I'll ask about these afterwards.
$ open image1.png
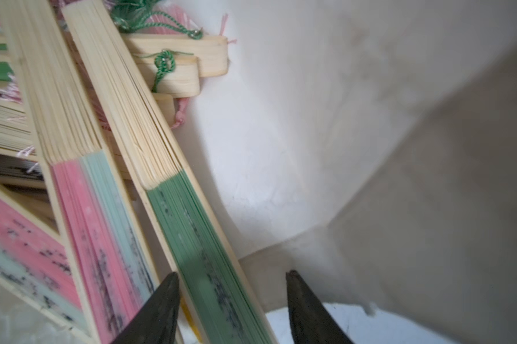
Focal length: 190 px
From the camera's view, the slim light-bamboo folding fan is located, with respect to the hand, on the left.
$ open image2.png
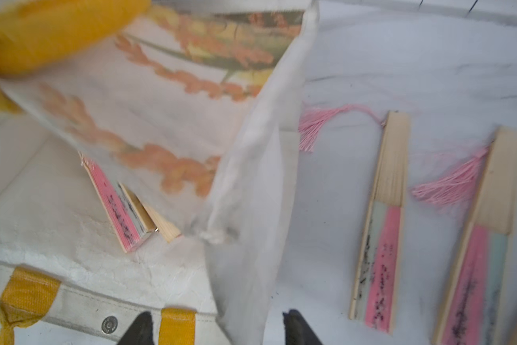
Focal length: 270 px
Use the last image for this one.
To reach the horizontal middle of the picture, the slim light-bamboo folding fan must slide left.
